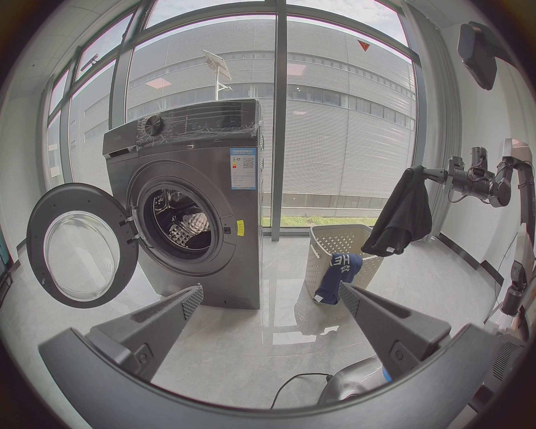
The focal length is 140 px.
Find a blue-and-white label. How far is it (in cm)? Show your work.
Location: (243, 157)
Edges: (243, 147), (243, 189)
Apparent size = 189 - 147 = 42 px
Physical size ≈ 10.7 cm
Depth = focal length × physical size / apparent size = 140 × 10.7 / 42 = 35.7 cm
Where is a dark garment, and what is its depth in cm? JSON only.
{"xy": [345, 266], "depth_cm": 49.1}
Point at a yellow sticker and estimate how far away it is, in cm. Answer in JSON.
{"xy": [239, 222], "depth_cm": 42.5}
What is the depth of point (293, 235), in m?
1.264
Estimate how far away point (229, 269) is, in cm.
50.6
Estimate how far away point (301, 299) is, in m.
0.693
